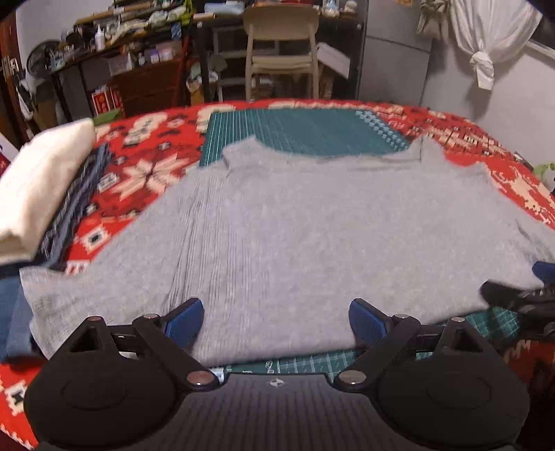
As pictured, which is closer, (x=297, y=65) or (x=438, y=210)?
(x=438, y=210)

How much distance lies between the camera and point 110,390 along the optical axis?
0.046 metres

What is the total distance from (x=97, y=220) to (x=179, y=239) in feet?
0.378

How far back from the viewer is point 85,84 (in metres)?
1.393

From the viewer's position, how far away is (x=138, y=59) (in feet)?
3.880

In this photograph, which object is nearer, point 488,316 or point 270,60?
point 488,316

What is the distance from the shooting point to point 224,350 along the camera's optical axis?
0.454ft

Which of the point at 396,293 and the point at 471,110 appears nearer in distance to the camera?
the point at 396,293

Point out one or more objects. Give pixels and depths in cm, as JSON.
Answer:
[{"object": "grey sweater", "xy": [295, 236], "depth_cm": 19.5}]

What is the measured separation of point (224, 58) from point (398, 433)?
1915mm

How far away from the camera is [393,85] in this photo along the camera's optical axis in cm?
133.0

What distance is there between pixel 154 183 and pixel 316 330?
0.753ft

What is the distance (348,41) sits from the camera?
1228 mm

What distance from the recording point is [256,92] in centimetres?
143.6

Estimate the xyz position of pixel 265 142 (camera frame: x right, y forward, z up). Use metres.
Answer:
(-0.016, 0.316, 0.128)

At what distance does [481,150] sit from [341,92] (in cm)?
140.6

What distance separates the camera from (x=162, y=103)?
4.574ft

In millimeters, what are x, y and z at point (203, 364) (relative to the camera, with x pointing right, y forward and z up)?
(-43, 133, -70)
